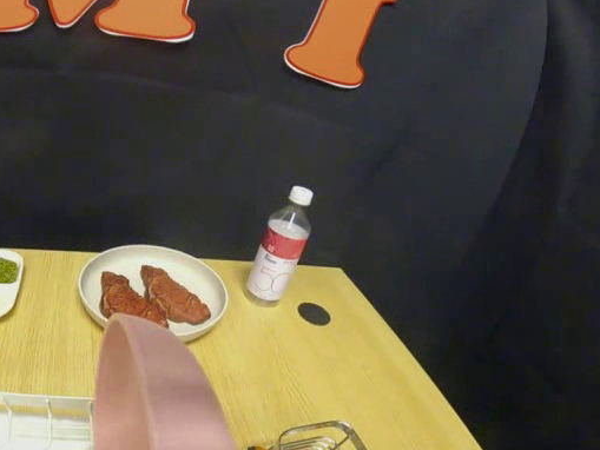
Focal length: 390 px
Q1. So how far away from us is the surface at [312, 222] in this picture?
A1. About 0.742 metres

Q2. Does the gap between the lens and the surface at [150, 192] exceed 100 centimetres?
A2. No

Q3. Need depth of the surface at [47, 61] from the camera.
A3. About 0.428 metres

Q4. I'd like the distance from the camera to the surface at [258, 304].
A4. About 0.527 metres

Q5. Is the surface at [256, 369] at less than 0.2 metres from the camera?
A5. No

